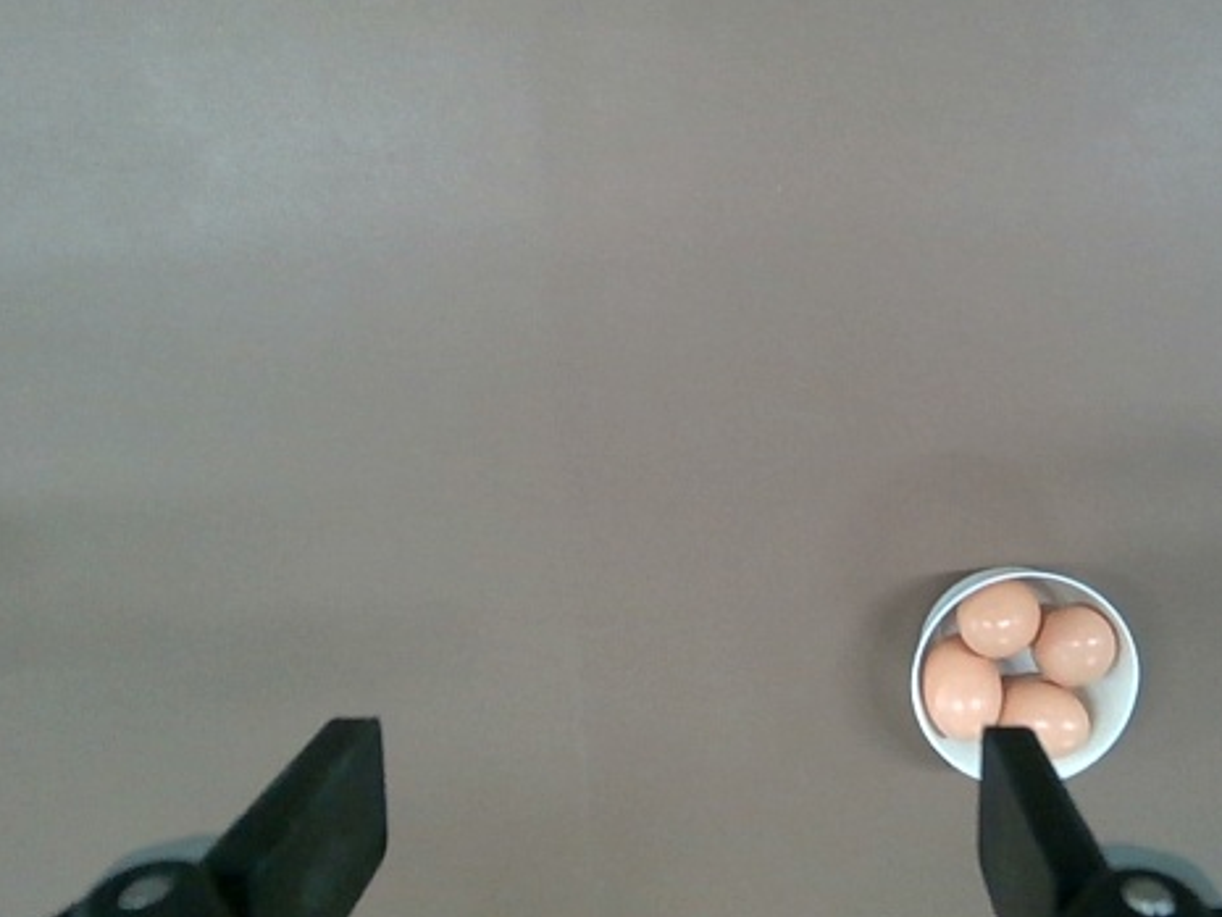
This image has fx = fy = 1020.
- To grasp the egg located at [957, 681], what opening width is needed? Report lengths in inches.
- 1.6in
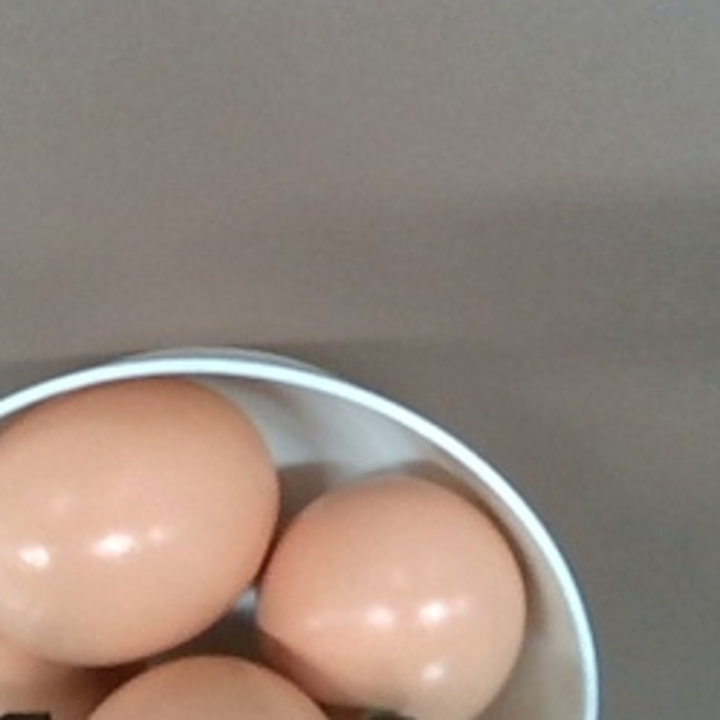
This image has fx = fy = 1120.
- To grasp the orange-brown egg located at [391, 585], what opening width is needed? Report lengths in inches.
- 1.5in
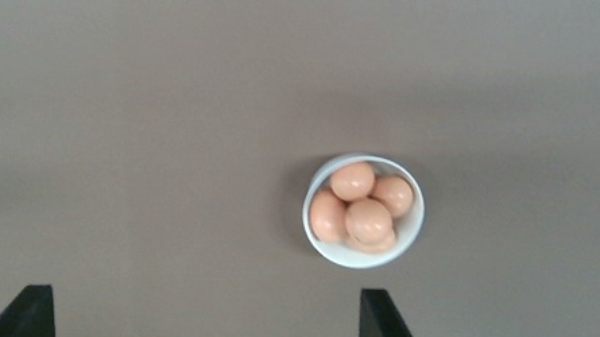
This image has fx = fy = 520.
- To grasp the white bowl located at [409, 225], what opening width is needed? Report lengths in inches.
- 4.7in
